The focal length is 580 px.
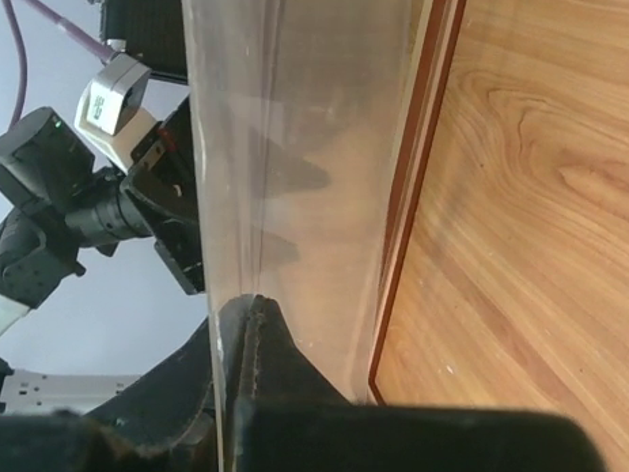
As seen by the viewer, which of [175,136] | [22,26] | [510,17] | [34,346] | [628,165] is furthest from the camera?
[34,346]

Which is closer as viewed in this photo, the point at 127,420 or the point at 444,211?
the point at 127,420

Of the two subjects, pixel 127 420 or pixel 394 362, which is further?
pixel 394 362

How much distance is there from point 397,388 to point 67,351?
0.737 m

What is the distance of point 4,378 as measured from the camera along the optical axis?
23.98 inches

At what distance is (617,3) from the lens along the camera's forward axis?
25.9 cm

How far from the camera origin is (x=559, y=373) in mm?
280

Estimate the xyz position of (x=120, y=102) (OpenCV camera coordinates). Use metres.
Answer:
(-0.130, -0.089, 0.380)

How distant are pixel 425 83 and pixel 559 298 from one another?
190 millimetres

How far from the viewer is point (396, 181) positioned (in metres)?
0.452

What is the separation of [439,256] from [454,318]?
0.046 meters

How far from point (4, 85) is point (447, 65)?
0.637m

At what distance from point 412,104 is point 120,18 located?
0.226 meters

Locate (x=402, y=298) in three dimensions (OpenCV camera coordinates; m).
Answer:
(0.066, 0.048, 0.453)

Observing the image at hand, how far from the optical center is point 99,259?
0.925 metres

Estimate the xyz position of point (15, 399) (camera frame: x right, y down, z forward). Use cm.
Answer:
(-32.3, 17.6, 60.1)

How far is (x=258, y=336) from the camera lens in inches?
4.32

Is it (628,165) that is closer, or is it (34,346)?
(628,165)

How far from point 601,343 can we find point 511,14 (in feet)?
0.615

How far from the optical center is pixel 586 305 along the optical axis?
0.875 feet

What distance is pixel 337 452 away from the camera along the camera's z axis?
0.033 metres

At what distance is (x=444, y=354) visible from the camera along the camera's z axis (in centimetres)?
38.4

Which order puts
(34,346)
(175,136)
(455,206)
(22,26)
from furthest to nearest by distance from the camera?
(34,346)
(22,26)
(175,136)
(455,206)
